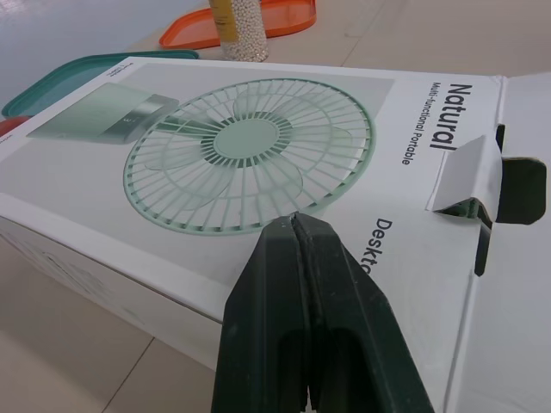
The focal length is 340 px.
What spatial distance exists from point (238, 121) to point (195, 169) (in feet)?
0.124

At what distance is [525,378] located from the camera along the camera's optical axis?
0.320ft

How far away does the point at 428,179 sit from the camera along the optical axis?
0.121 meters

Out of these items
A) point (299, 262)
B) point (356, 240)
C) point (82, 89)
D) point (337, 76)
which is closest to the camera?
point (299, 262)

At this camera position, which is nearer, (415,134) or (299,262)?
(299,262)

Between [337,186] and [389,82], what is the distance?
0.082 meters

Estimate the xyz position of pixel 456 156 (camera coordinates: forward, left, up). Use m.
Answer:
(0.124, -0.067, 0.018)

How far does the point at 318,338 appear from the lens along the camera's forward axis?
0.193ft

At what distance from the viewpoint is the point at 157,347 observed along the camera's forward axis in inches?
6.99

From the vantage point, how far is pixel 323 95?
17.3cm

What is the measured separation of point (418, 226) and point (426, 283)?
20 mm

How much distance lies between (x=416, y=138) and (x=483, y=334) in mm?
77

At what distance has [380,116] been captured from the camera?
15.3 centimetres

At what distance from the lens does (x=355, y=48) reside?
401mm

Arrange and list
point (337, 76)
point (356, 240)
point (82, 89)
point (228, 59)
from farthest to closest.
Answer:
point (228, 59) → point (82, 89) → point (337, 76) → point (356, 240)

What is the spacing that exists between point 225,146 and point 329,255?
94 millimetres

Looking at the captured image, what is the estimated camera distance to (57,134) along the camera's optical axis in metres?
0.191

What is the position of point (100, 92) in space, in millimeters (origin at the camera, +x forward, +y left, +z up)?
(224, 118, 76)

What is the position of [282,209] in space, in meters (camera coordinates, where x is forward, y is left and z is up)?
(0.121, -0.002, -0.001)

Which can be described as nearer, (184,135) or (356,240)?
(356,240)

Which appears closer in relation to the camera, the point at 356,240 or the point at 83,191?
the point at 356,240

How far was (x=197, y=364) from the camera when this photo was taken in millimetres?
168
